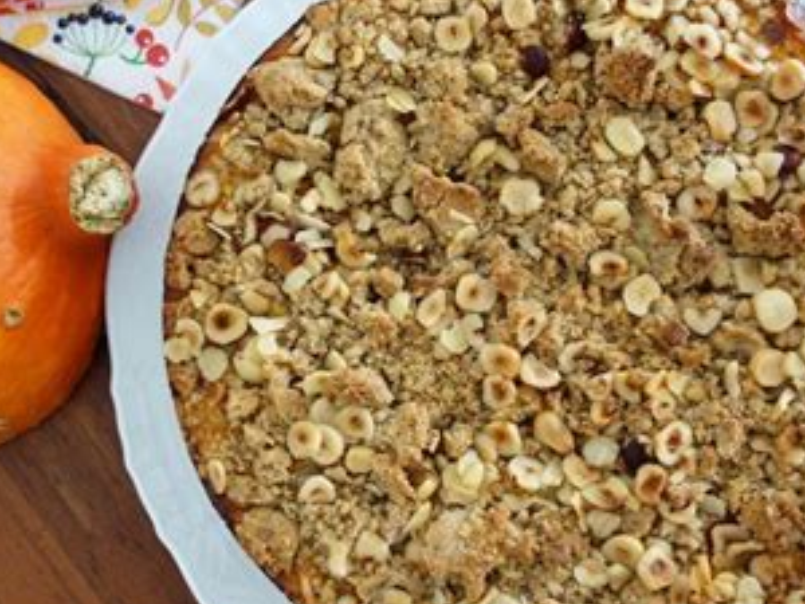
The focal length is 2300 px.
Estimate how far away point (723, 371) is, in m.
0.752
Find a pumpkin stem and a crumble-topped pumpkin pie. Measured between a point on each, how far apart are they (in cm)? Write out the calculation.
Pumpkin stem: at (100, 194), depth ~ 79.6 cm
Crumble-topped pumpkin pie: at (562, 315), depth ~ 75.9 cm
Difference across the image ~ 16.2 cm
Depth difference = 79.6 - 75.9 = 3.7 cm
Total distance = sqrt(difference across the image**2 + depth difference**2) = sqrt(16.2**2 + 3.7**2) = 16.6 cm
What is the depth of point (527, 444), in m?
0.760
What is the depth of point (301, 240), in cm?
76.7
